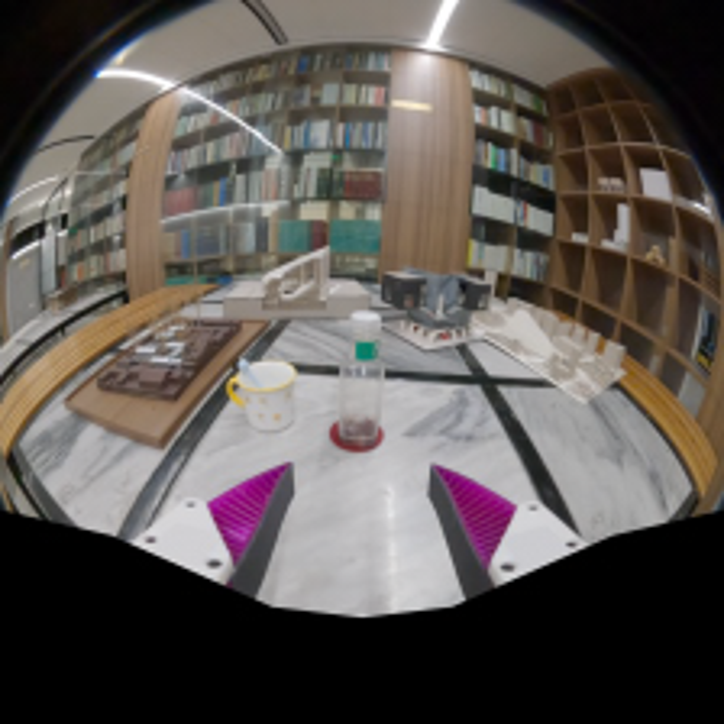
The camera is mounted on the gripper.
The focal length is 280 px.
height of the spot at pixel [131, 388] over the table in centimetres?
3.3
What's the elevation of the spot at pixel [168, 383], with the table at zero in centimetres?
3.9
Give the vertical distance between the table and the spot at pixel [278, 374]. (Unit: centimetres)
7.0
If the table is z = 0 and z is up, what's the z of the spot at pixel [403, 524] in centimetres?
0.0
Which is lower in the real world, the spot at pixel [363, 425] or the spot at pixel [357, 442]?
spot at pixel [357, 442]
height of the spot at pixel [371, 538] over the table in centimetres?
0.0
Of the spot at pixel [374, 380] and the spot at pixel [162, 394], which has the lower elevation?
spot at pixel [162, 394]
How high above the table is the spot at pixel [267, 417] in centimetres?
3.5
